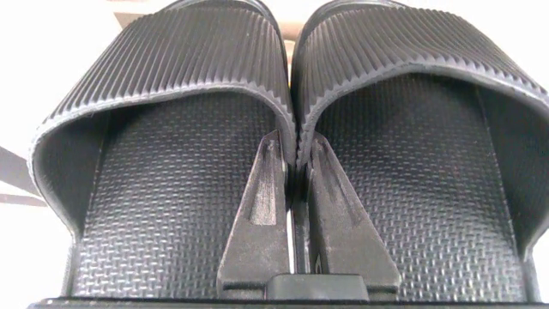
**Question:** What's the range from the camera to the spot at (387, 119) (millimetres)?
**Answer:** The camera is 169mm from the spot at (387, 119).

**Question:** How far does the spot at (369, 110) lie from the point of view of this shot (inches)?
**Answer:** The depth is 7in.

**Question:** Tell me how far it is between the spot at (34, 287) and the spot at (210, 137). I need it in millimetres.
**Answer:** Around 889mm.

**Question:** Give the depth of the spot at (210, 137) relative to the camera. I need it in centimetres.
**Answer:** It's roughly 17cm from the lens.

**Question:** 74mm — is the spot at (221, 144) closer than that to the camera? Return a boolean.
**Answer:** false

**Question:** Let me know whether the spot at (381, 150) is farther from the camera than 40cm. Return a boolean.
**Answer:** false

